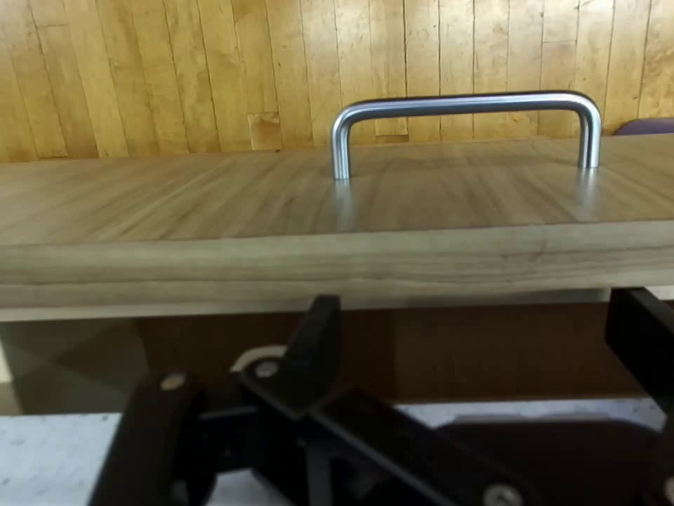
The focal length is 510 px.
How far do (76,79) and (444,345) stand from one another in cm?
92.5

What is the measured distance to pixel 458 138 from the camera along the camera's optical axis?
0.908 m

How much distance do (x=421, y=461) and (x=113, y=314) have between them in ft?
0.366

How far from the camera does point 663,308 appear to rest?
5.22 inches

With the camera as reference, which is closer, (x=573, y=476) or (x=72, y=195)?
(x=573, y=476)

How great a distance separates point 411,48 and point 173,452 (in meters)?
0.878

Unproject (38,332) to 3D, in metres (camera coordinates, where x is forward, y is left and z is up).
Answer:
(0.202, 0.111, -0.030)

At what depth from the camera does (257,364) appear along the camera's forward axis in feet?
0.384

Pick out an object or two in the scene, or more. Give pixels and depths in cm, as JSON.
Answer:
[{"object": "metal handle", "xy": [466, 105], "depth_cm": 19.9}]

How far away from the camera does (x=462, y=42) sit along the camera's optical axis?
0.856m

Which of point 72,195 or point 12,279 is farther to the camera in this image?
point 72,195

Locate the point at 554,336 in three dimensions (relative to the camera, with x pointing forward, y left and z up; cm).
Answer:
(25.4, -11.0, -4.3)

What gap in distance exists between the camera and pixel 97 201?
0.655 ft

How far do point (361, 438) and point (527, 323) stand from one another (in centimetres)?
19.1

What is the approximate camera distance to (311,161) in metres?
0.251

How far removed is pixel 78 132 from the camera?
975 millimetres

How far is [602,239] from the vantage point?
139 mm

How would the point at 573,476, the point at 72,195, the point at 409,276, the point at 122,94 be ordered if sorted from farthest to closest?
the point at 122,94
the point at 72,195
the point at 409,276
the point at 573,476
